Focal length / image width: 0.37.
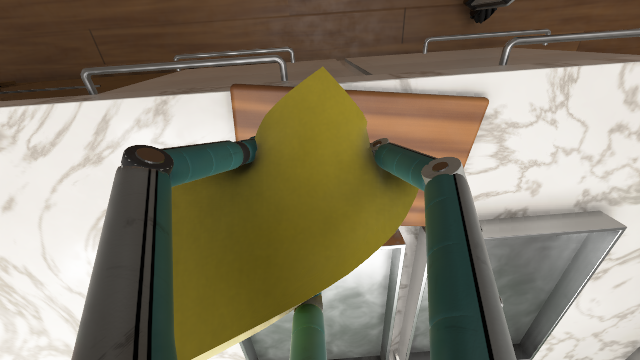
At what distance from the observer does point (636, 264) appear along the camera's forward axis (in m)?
0.535

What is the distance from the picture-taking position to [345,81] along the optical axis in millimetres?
330

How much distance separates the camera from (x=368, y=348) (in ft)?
2.098

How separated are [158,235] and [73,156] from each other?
0.428 meters

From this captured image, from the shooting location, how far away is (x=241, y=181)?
129 mm

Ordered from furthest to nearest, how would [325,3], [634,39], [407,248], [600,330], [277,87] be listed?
1. [634,39]
2. [325,3]
3. [600,330]
4. [407,248]
5. [277,87]

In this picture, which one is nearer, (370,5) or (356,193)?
(356,193)

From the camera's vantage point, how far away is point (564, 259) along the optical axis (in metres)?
0.506

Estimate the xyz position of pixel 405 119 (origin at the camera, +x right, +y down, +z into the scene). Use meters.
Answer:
(0.115, -0.081, 0.336)

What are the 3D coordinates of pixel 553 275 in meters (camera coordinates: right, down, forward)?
(0.493, 0.202, 0.529)

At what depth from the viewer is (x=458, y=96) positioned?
33.0 cm

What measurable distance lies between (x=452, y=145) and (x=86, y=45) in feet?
4.775

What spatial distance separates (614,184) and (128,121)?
0.767m

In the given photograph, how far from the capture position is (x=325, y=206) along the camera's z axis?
0.117m

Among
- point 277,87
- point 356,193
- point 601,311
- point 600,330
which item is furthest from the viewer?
point 600,330

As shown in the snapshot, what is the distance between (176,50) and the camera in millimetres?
1079

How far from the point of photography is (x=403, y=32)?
1086 millimetres

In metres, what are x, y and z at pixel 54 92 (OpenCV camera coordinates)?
(-0.822, -0.271, 0.776)

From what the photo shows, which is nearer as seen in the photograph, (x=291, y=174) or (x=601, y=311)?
(x=291, y=174)

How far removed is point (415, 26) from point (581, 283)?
1048mm

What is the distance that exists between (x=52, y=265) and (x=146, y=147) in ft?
1.930

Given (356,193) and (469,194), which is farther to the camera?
(356,193)

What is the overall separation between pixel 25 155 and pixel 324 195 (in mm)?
477
